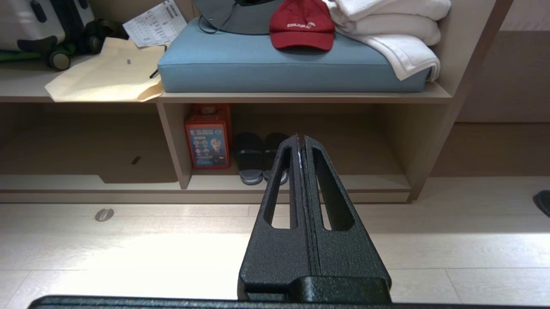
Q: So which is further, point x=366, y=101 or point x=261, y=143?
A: Point x=261, y=143.
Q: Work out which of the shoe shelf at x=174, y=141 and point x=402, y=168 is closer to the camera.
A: The shoe shelf at x=174, y=141.
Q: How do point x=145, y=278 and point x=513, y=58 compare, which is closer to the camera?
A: Point x=145, y=278.
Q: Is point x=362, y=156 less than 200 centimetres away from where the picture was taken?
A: Yes.
